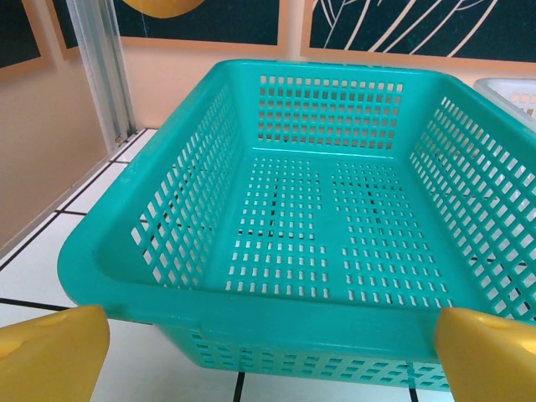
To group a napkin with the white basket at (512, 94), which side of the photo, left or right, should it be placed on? right
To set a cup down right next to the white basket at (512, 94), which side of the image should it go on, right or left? right
